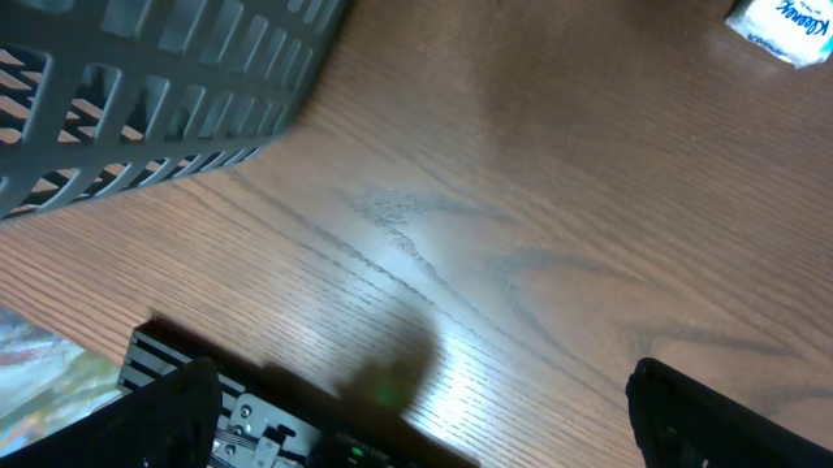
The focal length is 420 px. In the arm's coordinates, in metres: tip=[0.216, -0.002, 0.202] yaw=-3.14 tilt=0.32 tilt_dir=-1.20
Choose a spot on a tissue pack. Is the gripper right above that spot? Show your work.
Tissue pack: pixel (781, 27)
Going straight down, the gripper lands at: (453, 236)
Gap right in the picture ~ 0.180 m
Gap up in the picture ~ 0.130 m
Picture right, in the arm's axes = (cos(yaw), sin(yaw)) = (cos(-3.14), sin(-3.14)) = (-1.000, -0.002)
Picture up, in the arm's axes = (-sin(yaw), cos(yaw)) = (0.002, -1.000)
Move = gap right * picture right + gap up * picture up = 0.180 * (-1.000, -0.002) + 0.130 * (0.002, -1.000) = (-0.180, -0.130) m
New position = tip + move = (0.216, -0.002) + (-0.180, -0.130) = (0.036, -0.132) m
Distance to move = sqrt((-0.180)**2 + (-0.130)**2) = 0.222 m
Lined up (within 0.02 m)? 0.222 >= 0.02, so no
